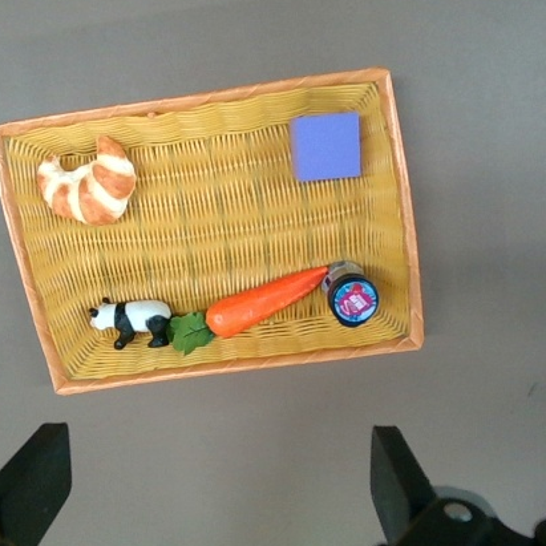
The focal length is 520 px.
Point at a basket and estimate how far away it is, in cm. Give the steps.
Location: (219, 219)
Edges: (19, 265), (411, 205)
Span in pixels = sqrt((411 - 19)**2 + (265 - 205)**2) = 397 px
Physical span ~ 39.8 cm
Depth = focal length * physical span / span in pixels = 520 * 39.8 / 397 = 52.1 cm
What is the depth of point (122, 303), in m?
0.577
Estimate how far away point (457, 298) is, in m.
0.589
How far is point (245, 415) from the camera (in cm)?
61.7
